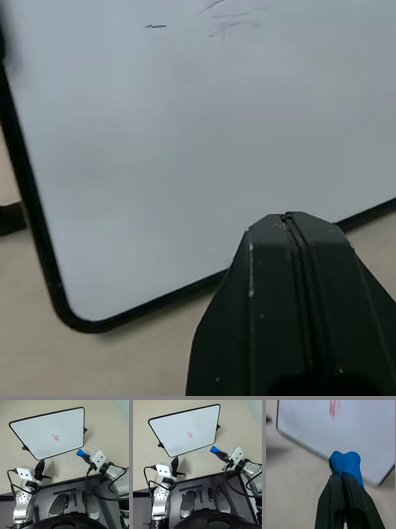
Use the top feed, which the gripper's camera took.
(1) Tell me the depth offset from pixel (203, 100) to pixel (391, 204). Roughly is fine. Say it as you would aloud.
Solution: six centimetres
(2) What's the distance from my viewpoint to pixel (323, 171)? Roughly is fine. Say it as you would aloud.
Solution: seventeen centimetres
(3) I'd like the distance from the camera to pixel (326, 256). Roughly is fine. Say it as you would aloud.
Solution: seven centimetres
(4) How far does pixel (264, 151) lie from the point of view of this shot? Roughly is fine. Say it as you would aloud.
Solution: sixteen centimetres
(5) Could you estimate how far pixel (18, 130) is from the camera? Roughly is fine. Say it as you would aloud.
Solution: thirteen centimetres
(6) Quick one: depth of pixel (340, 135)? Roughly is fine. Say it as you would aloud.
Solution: seventeen centimetres
